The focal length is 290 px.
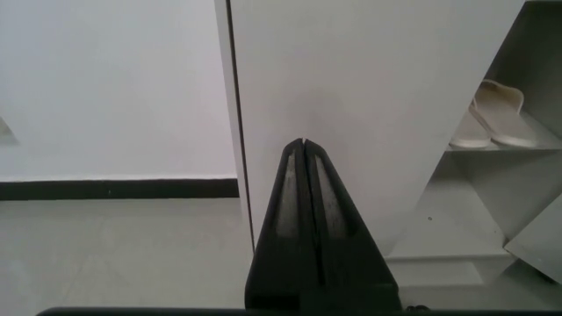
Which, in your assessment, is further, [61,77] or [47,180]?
[47,180]

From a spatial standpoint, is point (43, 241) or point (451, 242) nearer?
point (451, 242)

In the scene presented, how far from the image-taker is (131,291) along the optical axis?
68.5cm

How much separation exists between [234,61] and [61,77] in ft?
1.783

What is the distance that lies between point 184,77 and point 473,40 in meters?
0.523

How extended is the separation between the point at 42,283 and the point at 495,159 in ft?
3.627

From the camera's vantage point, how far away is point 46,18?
1.753 feet

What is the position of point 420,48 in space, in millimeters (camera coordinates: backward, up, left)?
(-284, 113, -140)

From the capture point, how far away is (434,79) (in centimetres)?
30.8

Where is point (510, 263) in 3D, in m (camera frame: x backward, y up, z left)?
(-0.609, -0.217, -0.494)

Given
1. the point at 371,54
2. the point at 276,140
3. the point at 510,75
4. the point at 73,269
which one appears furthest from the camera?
the point at 73,269

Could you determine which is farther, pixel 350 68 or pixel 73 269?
pixel 73 269

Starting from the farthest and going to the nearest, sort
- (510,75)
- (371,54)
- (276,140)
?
(510,75)
(276,140)
(371,54)

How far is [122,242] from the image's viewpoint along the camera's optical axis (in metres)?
0.770

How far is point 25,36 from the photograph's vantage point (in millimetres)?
555

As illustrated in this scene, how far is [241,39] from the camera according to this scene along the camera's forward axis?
265 millimetres

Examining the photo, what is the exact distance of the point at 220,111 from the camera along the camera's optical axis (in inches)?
26.55

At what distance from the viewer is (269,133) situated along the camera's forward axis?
0.344 metres

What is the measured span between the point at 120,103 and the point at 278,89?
511 mm

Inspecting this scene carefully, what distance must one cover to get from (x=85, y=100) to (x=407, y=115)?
0.676 meters

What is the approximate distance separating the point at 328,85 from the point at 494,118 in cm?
38.9

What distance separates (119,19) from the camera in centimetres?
53.6

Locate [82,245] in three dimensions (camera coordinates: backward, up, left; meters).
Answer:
(-0.763, -0.222, 0.526)
